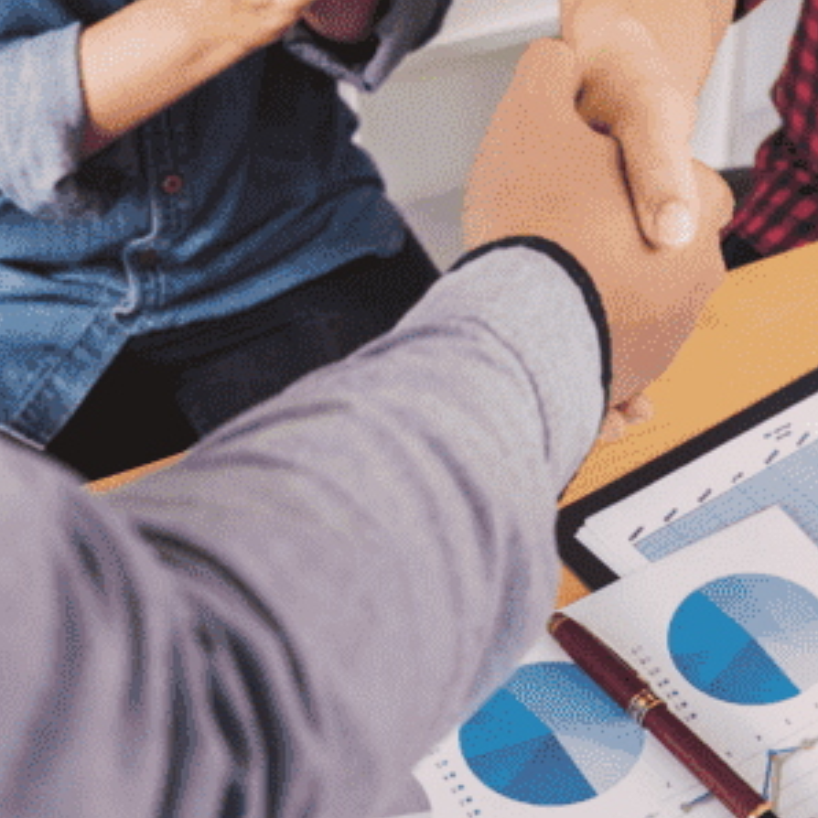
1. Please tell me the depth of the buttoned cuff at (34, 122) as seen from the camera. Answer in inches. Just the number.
29.0
